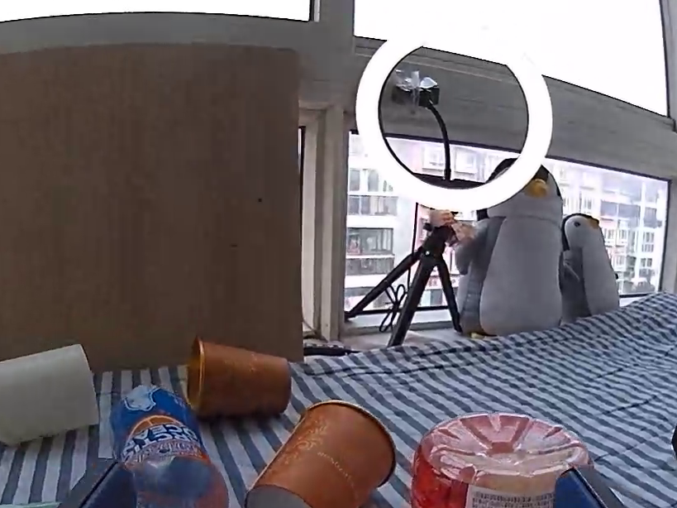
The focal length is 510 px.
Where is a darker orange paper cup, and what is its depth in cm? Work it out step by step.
Pixel: (236, 380)
Edge pixels: (230, 417), (245, 349)
Size in pixels = sqrt((245 - 230)**2 + (417 - 349)**2) = 70 px
Real size ~ 6.2 cm
Depth = focal length * real size / size in pixels = 510 * 6.2 / 70 = 45.2 cm
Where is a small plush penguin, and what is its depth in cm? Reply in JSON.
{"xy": [592, 266], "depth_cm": 83.1}
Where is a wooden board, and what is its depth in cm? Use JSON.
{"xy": [96, 204], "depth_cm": 53.7}
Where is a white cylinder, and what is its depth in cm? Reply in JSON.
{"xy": [40, 395], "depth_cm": 36.2}
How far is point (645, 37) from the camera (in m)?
0.94
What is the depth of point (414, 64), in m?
0.68
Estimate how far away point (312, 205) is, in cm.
71.5
